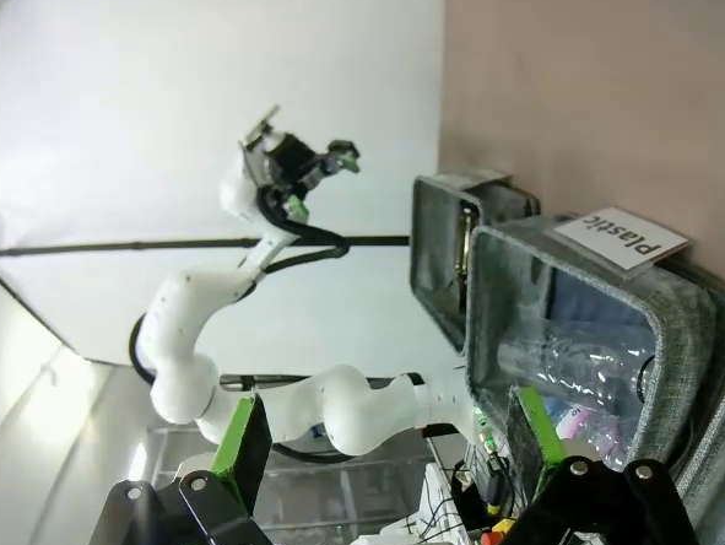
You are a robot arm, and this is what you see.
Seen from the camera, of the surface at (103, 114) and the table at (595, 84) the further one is the surface at (103, 114).
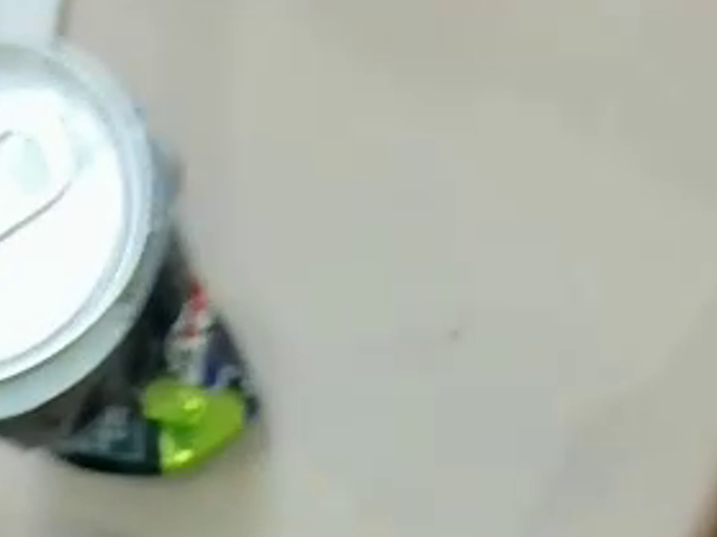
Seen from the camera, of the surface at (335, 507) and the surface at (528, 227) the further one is the surface at (528, 227).
